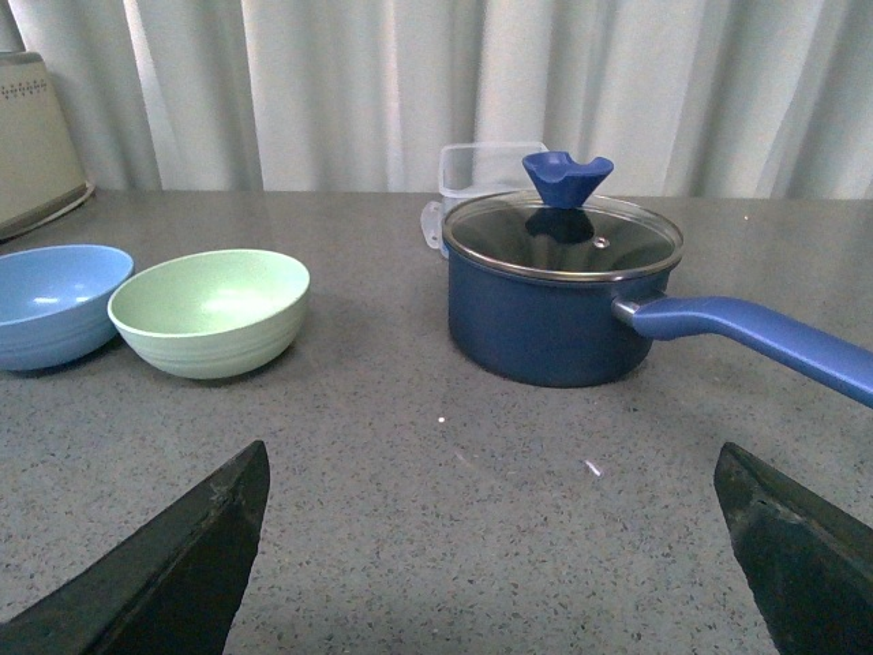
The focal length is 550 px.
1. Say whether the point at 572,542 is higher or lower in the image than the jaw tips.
lower
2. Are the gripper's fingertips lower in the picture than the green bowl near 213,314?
yes
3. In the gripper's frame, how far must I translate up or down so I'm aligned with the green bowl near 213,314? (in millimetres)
down 137
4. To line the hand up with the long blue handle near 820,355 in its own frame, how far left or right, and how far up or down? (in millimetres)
right 163 and down 59
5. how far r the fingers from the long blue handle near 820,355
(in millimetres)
216
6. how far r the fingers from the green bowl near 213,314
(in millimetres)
392
